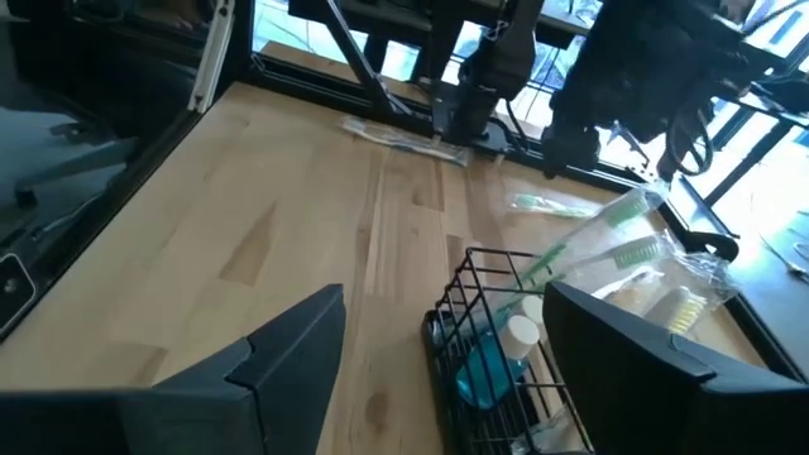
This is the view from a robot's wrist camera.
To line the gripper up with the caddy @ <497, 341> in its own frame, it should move 4.4 cm right and 10.7 cm down.
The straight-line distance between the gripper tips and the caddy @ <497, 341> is 17.1 cm.
